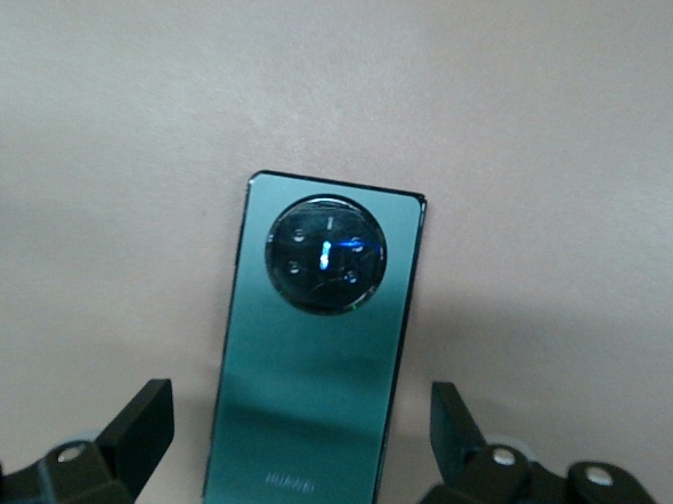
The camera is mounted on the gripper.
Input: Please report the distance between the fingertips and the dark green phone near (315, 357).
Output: 15 millimeters
